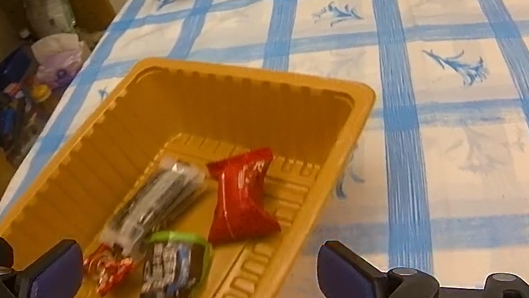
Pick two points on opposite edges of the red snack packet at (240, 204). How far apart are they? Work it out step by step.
True span ≈ 6.0 cm
Opposite edges: (236, 156), (244, 238)
Span in pixels = sqrt((244 - 236)^2 + (238 - 156)^2) = 82 px
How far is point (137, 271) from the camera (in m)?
0.323
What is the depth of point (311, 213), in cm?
23.6
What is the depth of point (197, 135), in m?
0.405
